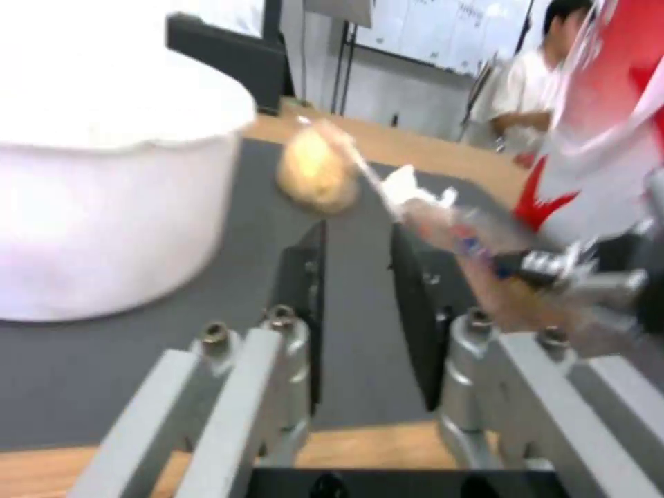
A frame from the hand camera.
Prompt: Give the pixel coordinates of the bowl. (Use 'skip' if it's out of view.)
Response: (104, 186)

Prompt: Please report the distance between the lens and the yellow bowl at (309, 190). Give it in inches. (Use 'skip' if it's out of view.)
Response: skip

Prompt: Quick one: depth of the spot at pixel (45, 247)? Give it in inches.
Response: 6.3

